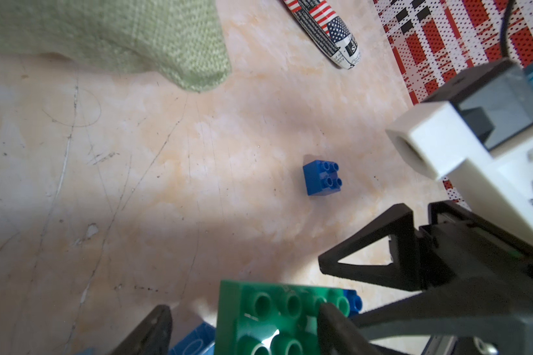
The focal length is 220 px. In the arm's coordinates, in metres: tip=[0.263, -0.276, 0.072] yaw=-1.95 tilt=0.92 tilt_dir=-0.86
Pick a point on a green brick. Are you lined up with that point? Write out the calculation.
Green brick: pixel (266, 330)
Spot straight below the gripper: (242, 315)
Error right in the image ≈ 0.002 m
Error up in the image ≈ -0.002 m
Image right, in the arm's axes = (cos(yaw), sin(yaw)) = (cos(-1.95), sin(-1.95)) = (-0.370, -0.929)
Image up, in the arm's axes = (-sin(yaw), cos(yaw)) = (0.929, -0.370)
Move = error right × image right + error up × image up = 0.002 × (-0.370, -0.929) + (-0.002) × (0.929, -0.370) = (-0.003, -0.001) m
Target = tip + move = (0.263, -0.276) + (-0.003, -0.001) = (0.260, -0.277) m
Distance to move = √((-0.003)² + (-0.001)²) = 0.003 m
Lined up (within 0.02 m)? 0.003 < 0.02, so yes
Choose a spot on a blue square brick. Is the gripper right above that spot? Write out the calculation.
Blue square brick: pixel (324, 182)
Spot straight below the gripper: (242, 315)
Error right in the image ≈ 0.122 m
Error up in the image ≈ 0.094 m
Image right, in the arm's axes = (cos(yaw), sin(yaw)) = (cos(-1.95), sin(-1.95)) = (-0.370, -0.929)
Image up, in the arm's axes = (-sin(yaw), cos(yaw)) = (0.929, -0.370)
Move = error right × image right + error up × image up = 0.122 × (-0.370, -0.929) + 0.094 × (0.929, -0.370) = (0.042, -0.148) m
Target = tip + move = (0.263, -0.276) + (0.042, -0.148) = (0.305, -0.424) m
Distance to move = √(0.042² + (-0.148)²) = 0.154 m
Lined up (within 0.02 m)? 0.154 ≥ 0.02, so no
